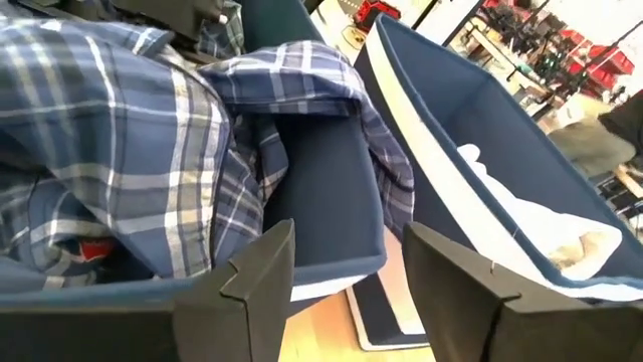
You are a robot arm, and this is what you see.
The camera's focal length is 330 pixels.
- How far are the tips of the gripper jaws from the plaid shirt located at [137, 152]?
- It measures 93 mm.
